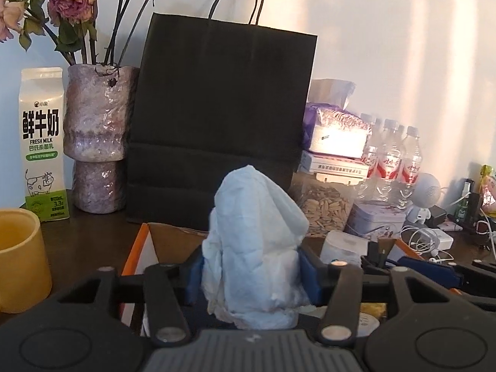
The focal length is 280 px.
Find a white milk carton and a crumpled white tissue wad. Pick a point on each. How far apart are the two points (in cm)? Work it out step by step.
White milk carton: pixel (42, 145), depth: about 32.7 cm
Crumpled white tissue wad: pixel (256, 251), depth: about 11.4 cm
Gap across the image: about 32.1 cm
Depth gap = 32.7 - 11.4 = 21.3 cm
Total distance = sqrt(gap across the image^2 + depth gap^2) = sqrt(32.1^2 + 21.3^2) = 38.5 cm
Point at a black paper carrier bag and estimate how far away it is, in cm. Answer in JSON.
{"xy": [218, 119], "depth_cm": 40.9}
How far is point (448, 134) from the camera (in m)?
0.606
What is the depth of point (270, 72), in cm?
39.4
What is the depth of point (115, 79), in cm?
35.7
